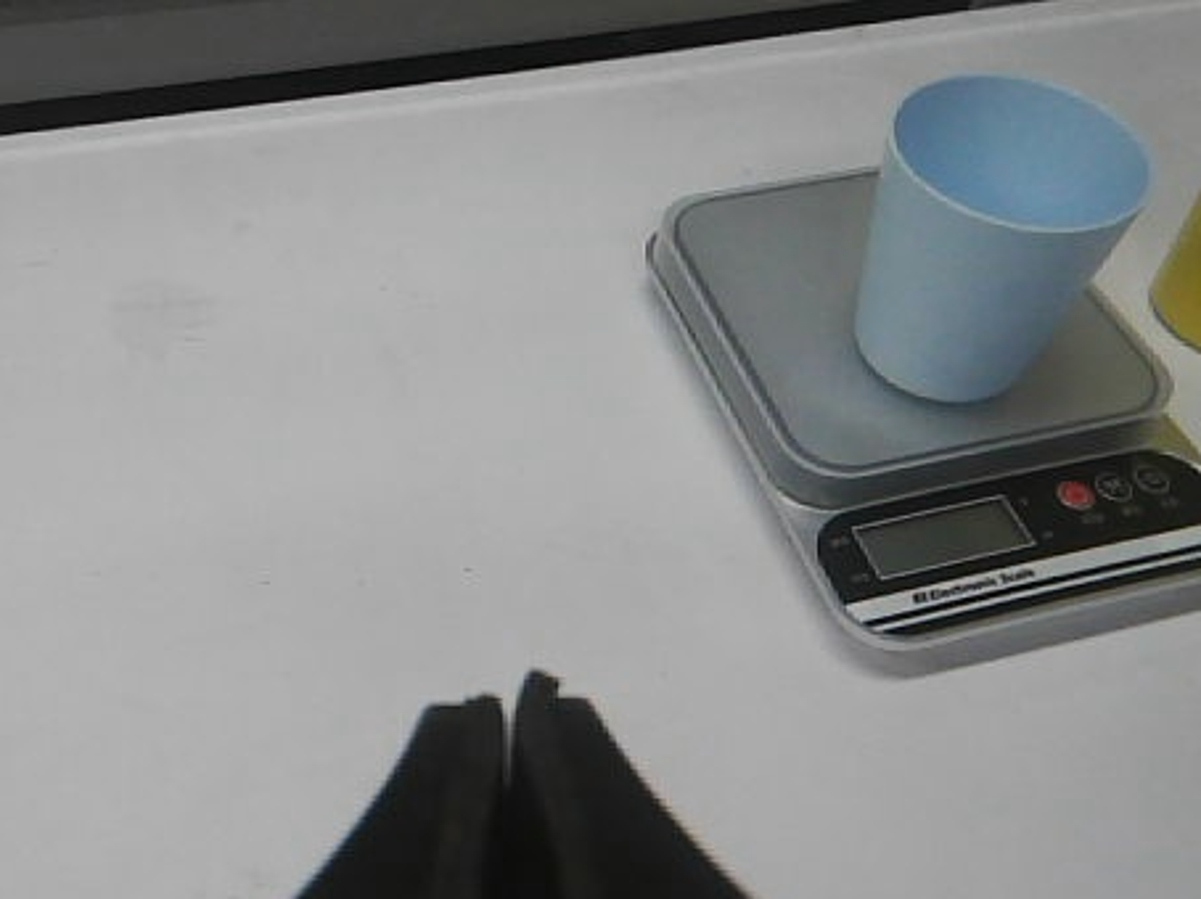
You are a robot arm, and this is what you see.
depth of the cup @ (1011, 181) (mm): 420
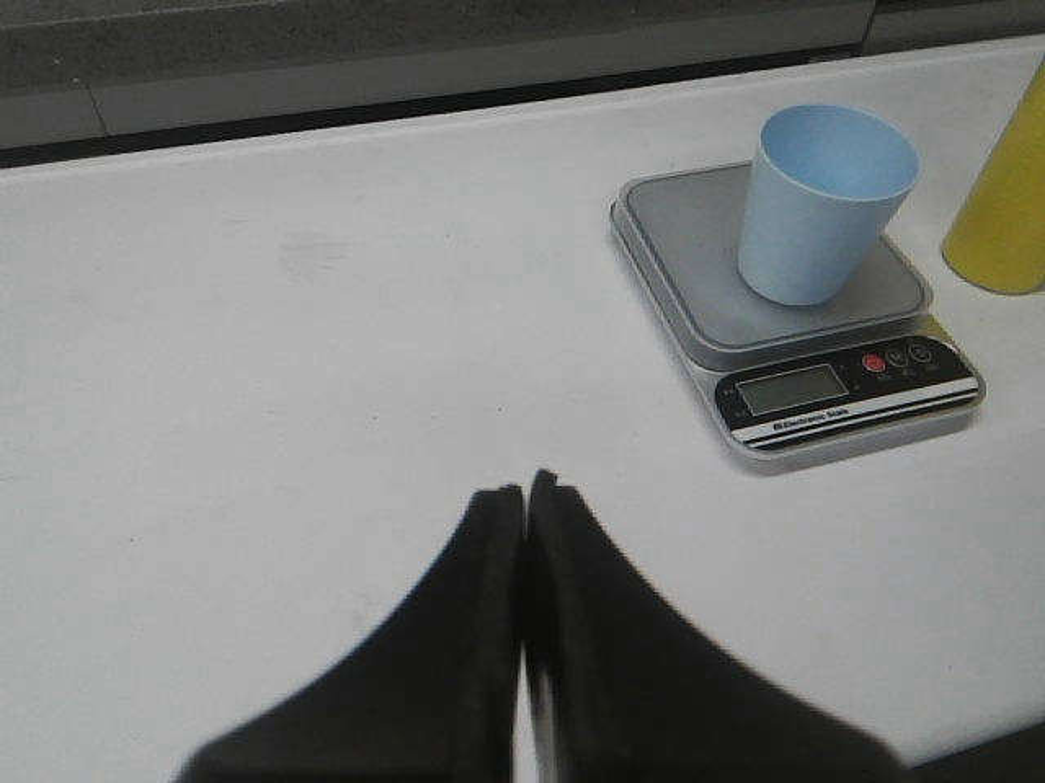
depth of the scale @ (851, 374) (mm): 424
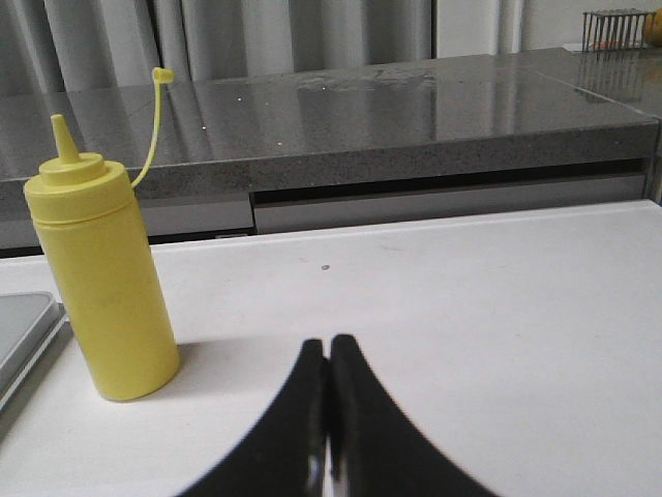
depth of the bottle @ (88, 223) (mm): 309
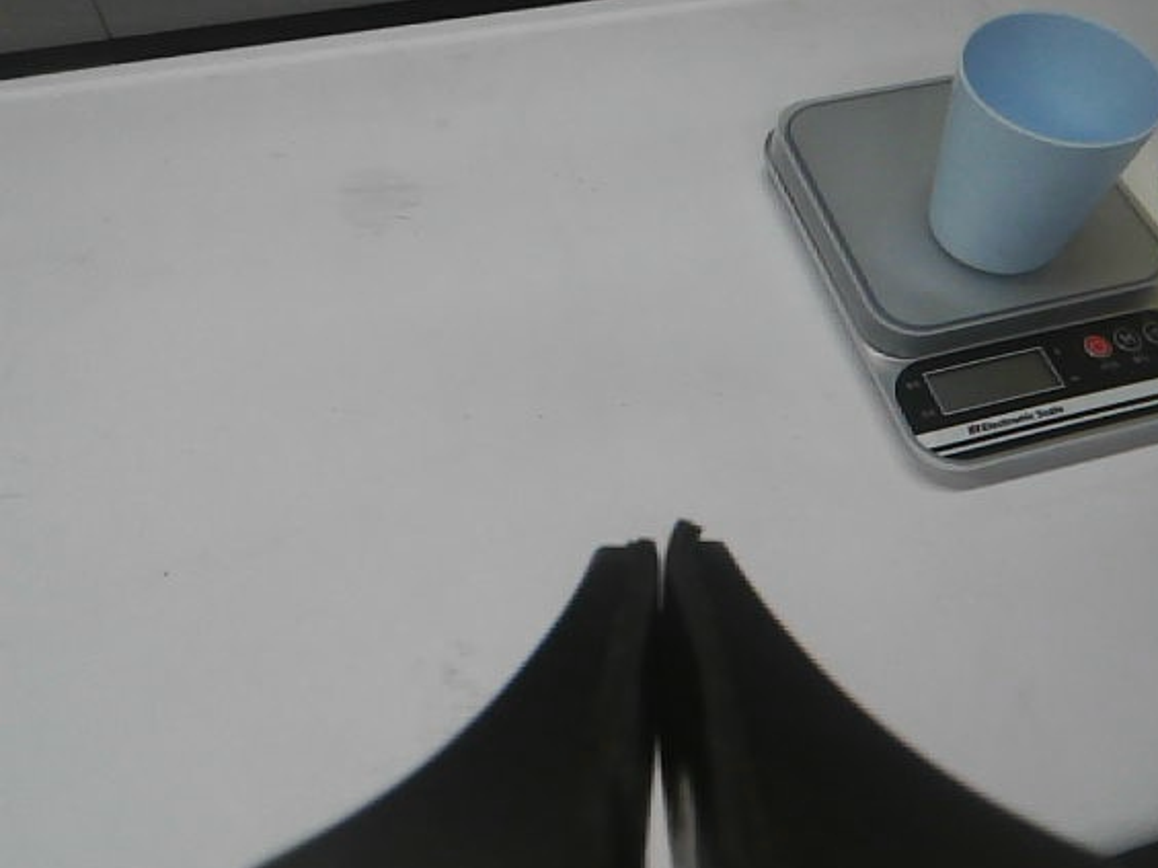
depth of the scale @ (1074, 360) (mm): 423
